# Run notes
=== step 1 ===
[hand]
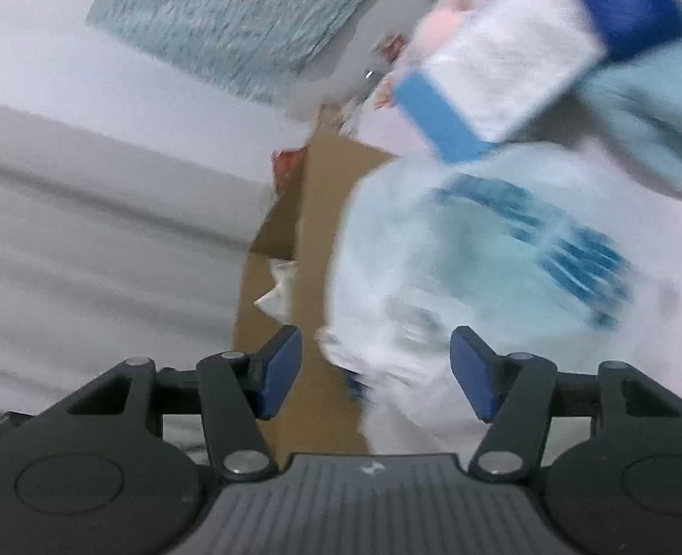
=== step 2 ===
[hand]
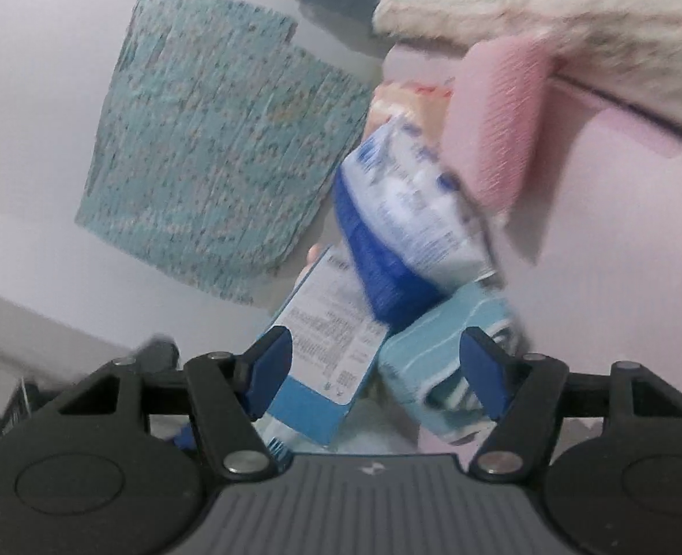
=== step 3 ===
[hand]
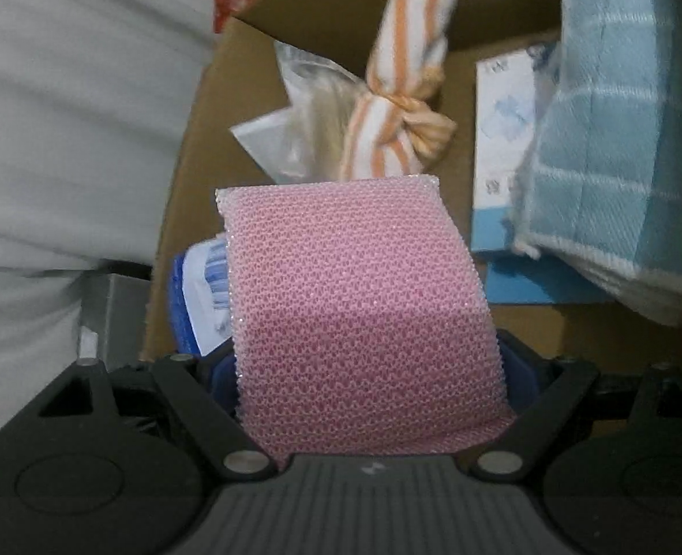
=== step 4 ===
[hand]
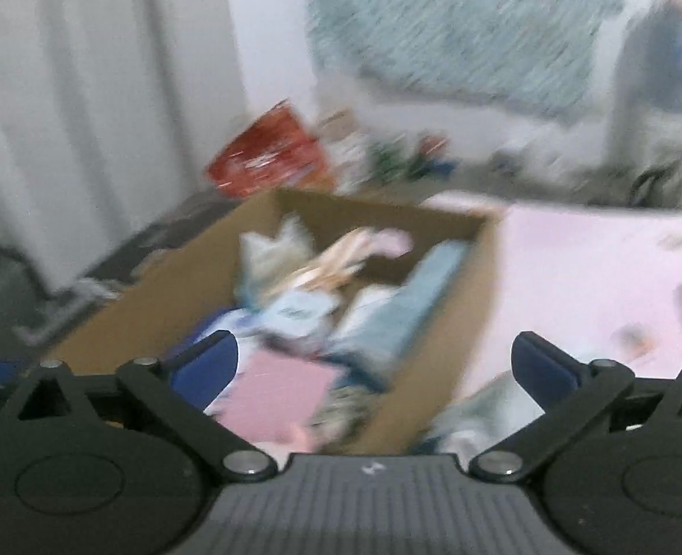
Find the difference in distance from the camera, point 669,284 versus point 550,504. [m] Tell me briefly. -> About 0.40 m further away.
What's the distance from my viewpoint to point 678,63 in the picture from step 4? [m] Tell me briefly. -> Roughly 1.00 m.
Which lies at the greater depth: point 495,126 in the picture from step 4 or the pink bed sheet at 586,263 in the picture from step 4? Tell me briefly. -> Point 495,126 in the picture from step 4, I'd say.
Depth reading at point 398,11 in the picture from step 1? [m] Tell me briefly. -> 1.55 m, roughly.
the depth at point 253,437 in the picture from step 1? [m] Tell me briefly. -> 0.07 m.
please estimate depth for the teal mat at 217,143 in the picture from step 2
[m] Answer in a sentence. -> The depth is 1.74 m.
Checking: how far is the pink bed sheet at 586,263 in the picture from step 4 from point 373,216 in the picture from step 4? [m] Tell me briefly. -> Approximately 0.31 m.
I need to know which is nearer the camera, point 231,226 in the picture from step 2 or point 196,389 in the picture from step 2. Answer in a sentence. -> Pretty sure it's point 196,389 in the picture from step 2.
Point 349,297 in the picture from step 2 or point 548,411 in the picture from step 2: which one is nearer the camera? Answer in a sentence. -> Point 548,411 in the picture from step 2 sits closer.
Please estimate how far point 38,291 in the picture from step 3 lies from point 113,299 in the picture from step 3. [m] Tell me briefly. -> Estimated: 0.30 m.
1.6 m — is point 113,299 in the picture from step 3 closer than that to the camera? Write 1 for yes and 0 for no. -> 1
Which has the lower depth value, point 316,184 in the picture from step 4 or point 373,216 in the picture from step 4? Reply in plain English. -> Point 373,216 in the picture from step 4, by the look of it.
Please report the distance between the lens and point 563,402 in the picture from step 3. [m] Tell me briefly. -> Close to 0.07 m.
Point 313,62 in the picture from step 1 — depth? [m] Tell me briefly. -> Roughly 1.75 m from the viewpoint.
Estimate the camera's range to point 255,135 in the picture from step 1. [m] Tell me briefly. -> Depth: 1.79 m.
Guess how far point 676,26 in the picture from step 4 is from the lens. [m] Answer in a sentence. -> It's about 0.93 m away.
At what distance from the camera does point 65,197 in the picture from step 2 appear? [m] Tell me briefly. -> About 1.80 m from the camera.
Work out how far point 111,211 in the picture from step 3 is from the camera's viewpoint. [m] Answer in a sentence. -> Point 111,211 in the picture from step 3 sits about 1.06 m away.
